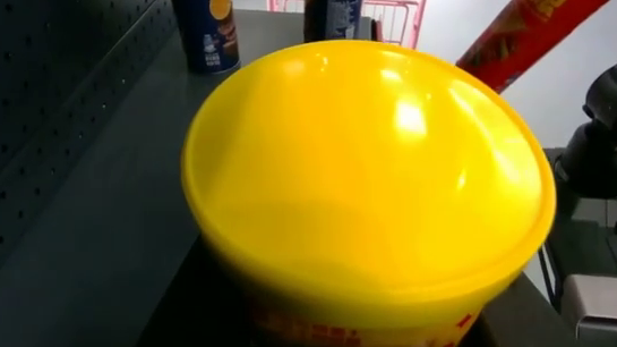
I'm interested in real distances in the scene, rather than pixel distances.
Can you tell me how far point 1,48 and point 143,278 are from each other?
0.682 feet

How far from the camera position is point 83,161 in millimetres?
379

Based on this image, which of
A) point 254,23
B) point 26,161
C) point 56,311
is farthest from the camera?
point 254,23

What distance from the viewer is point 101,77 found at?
16.02 inches

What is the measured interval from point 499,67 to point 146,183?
0.41 meters

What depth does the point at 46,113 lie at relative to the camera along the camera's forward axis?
0.34m

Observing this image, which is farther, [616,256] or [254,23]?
[254,23]

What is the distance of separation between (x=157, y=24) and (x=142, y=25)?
0.125 ft

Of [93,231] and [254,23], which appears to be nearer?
[93,231]

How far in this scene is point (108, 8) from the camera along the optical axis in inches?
16.04

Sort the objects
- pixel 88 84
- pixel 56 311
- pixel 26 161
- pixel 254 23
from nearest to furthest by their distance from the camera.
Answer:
1. pixel 56 311
2. pixel 26 161
3. pixel 88 84
4. pixel 254 23

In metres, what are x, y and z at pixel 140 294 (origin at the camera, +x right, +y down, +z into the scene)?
(-0.125, 0.090, 0.271)

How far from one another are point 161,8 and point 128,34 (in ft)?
0.29

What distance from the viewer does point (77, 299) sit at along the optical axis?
27.0 cm

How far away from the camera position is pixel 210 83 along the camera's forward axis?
46.4 centimetres

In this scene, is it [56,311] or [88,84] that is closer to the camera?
[56,311]

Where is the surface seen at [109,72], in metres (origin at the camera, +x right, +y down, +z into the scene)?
(-0.223, -0.113, 0.418)

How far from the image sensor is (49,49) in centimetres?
33.3

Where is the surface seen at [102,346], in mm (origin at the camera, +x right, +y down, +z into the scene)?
(-141, 118, 246)

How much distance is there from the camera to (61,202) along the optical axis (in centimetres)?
33.9

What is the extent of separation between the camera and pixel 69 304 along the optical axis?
0.27 m

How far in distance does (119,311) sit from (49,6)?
269 mm

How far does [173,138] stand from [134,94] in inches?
4.44
